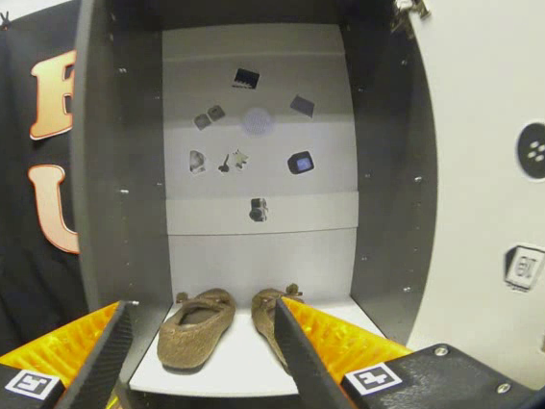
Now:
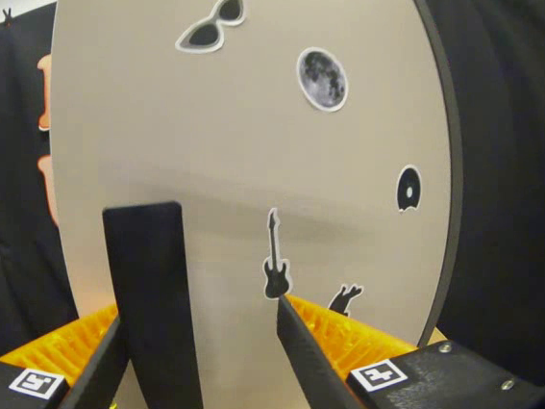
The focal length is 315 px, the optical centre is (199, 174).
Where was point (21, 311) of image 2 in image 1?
[9, 318]
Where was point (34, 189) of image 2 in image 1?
[24, 198]
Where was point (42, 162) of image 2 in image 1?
[33, 171]
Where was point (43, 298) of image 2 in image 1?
[32, 306]
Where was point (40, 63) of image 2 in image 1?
[35, 70]
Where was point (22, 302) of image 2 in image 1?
[10, 310]
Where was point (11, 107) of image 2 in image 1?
[4, 113]
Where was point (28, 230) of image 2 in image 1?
[17, 240]
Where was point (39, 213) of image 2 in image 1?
[29, 222]
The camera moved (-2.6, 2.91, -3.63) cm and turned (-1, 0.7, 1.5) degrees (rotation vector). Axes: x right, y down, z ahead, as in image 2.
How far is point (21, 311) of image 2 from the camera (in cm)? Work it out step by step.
In image 1: (9, 318)
Lens distortion: too large to triangulate
Estimated depth: about 80.9 cm
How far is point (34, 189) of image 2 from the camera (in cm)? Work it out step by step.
In image 1: (24, 198)
Lens distortion: too large to triangulate
Estimated depth: about 83.1 cm
